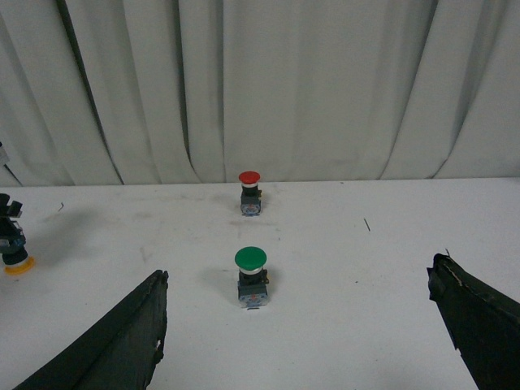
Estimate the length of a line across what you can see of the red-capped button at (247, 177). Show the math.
True size ≈ 3.6 cm
Opposite edges: (239, 177), (259, 177)
Apparent size = 259 - 239 = 20 px
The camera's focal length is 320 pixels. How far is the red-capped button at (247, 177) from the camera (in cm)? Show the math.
Depth = focal length * true size / apparent size = 320 * 3.6 / 20 = 57.6 cm
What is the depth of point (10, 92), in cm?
59.2
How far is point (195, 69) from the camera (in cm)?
55.4
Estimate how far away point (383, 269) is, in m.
0.473
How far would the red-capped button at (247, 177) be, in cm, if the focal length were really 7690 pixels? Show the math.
Depth = focal length * true size / apparent size = 7690 * 3.6 / 20 = 1384.2 cm
